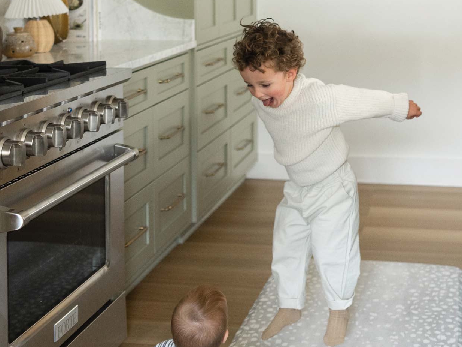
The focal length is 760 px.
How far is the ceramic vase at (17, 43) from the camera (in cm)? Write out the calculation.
Opposite edges: (2, 47), (36, 47)
Physical size ≈ 11.3 cm
Apparent size = 36 - 2 = 34 px
Distance = focal length · physical size / apparent size = 760 · 11.3 / 34 = 252.6 cm
